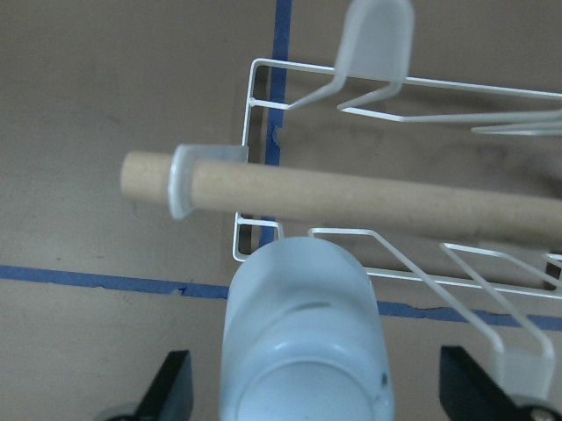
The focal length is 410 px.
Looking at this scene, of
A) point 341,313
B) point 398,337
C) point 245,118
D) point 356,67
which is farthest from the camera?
point 398,337

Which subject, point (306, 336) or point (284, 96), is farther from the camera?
point (284, 96)

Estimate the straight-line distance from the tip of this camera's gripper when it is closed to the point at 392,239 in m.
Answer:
0.14

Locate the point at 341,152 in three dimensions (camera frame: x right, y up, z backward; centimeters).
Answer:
(3.9, 3.9, -27.5)

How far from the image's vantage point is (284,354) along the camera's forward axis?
0.13 metres

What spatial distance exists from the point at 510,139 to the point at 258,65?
174 mm

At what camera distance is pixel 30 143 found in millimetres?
280

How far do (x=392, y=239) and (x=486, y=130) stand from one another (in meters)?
0.10

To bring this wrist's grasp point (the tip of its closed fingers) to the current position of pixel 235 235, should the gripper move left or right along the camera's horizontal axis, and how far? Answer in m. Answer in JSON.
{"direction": "left", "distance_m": 0.043}

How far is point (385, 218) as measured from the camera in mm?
105

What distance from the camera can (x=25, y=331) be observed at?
29.9 cm

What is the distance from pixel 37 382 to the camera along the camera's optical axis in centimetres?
30.4

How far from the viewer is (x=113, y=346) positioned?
0.981ft

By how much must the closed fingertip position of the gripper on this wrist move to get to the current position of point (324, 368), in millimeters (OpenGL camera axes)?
(1, 9, 34)

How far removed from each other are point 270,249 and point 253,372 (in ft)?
0.23

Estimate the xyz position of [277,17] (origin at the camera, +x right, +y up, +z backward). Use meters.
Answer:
(-0.004, 0.126, -0.265)

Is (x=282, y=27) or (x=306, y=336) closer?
(x=306, y=336)

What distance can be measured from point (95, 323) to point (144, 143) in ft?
0.45

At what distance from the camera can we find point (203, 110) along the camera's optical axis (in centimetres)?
27.4

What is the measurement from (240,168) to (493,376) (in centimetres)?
10.6

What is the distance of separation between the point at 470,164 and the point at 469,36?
0.271ft

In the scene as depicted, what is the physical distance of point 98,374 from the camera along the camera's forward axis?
0.30m

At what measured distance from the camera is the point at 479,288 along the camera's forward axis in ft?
0.93

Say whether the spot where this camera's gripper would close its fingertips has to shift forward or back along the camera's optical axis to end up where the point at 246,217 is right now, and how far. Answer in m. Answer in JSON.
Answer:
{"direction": "forward", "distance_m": 0.119}

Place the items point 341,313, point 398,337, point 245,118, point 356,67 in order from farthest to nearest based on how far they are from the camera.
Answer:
point 398,337 → point 245,118 → point 341,313 → point 356,67

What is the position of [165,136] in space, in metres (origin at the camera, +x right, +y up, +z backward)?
(-0.080, 0.050, -0.278)
